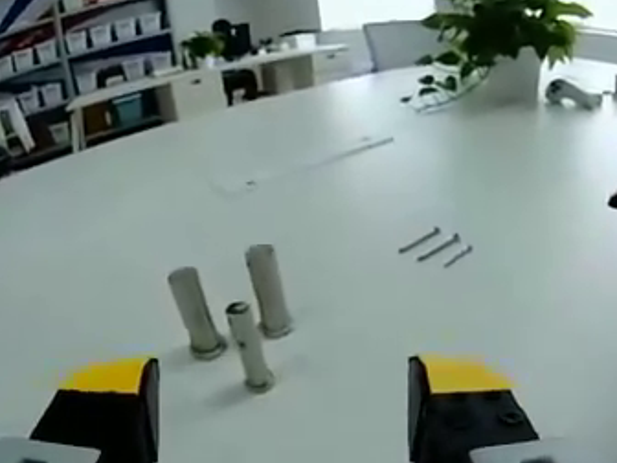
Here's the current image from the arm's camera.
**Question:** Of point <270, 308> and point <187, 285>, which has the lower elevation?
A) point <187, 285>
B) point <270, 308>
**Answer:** B)

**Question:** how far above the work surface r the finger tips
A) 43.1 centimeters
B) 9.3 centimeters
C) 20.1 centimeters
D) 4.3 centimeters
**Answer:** B)

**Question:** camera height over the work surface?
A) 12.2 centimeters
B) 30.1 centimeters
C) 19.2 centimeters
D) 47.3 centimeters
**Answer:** C)

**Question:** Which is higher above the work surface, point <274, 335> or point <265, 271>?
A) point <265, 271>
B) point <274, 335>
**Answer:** A)

